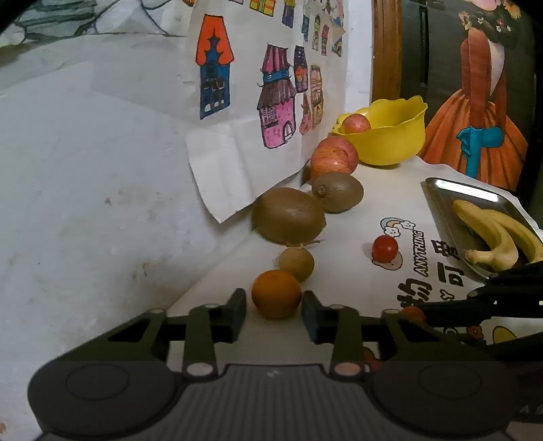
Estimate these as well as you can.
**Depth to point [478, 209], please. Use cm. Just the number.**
25.7

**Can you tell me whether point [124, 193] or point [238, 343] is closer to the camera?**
point [124, 193]

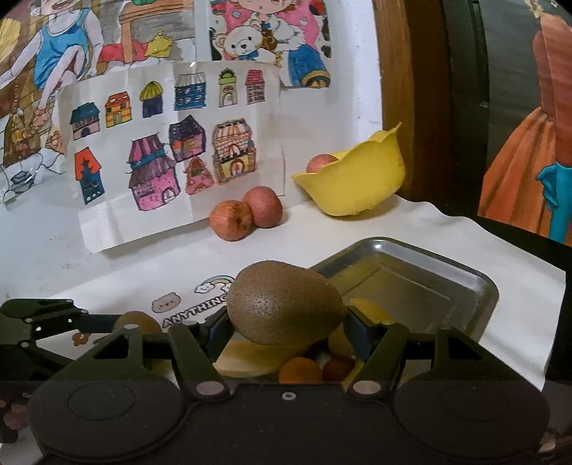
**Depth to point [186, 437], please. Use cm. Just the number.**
3.7

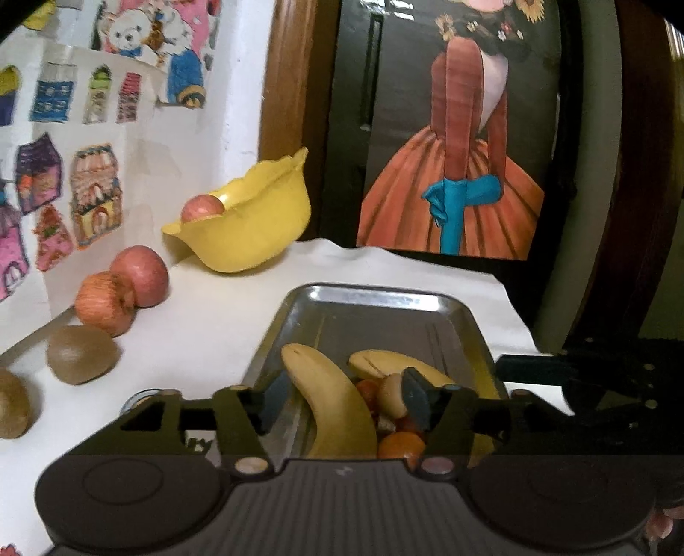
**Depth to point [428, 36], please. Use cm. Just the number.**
58.5

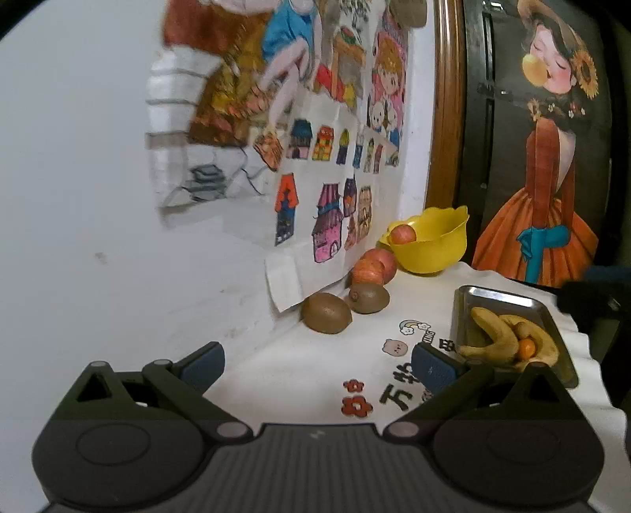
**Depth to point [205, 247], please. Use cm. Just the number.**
23.6

